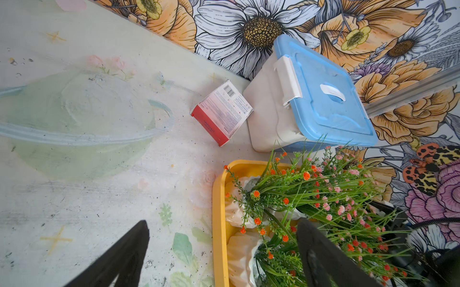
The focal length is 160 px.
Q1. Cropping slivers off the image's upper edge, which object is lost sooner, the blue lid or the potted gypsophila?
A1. the blue lid

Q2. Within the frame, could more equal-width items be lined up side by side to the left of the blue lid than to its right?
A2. yes

